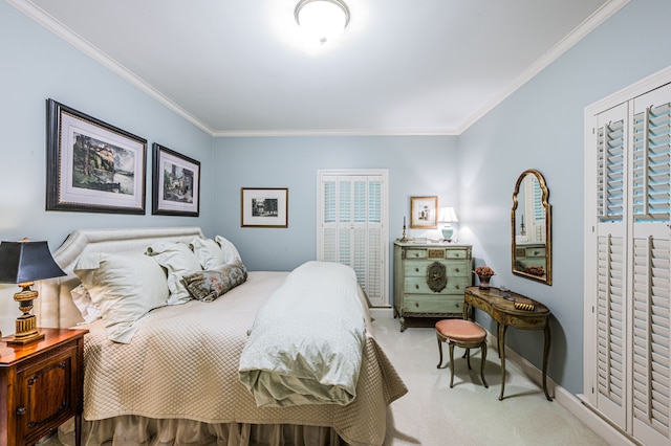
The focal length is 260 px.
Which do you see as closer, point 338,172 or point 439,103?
point 439,103

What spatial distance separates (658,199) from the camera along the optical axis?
139cm

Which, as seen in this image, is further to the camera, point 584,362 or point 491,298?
point 491,298

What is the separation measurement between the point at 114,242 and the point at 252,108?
2001 mm

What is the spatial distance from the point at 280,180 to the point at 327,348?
9.86 feet

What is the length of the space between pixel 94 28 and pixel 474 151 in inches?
151

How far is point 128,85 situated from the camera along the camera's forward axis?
2.45m

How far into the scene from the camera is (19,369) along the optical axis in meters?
1.24

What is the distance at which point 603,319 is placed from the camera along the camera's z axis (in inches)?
66.6

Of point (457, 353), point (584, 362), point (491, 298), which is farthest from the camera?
point (457, 353)

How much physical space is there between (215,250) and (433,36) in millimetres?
2788

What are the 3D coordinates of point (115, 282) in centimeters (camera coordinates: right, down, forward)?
(-146, 39, 174)

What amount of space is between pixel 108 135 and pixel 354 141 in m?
2.81

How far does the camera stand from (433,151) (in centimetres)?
386

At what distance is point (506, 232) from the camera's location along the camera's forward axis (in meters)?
2.72

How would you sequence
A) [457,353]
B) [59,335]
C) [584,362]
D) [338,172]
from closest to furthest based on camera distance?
[59,335], [584,362], [457,353], [338,172]

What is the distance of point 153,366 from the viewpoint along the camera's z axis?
1.59 metres

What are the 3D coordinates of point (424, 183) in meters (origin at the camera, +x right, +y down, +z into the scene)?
(1.31, -0.58, 3.87)

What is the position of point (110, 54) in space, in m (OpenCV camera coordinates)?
(-1.85, -1.38, 2.16)

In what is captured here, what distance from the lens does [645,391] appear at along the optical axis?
1.45 metres

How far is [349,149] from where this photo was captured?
3898 millimetres

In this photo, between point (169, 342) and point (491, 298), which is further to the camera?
point (491, 298)

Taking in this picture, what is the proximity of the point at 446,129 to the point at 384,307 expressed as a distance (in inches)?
108
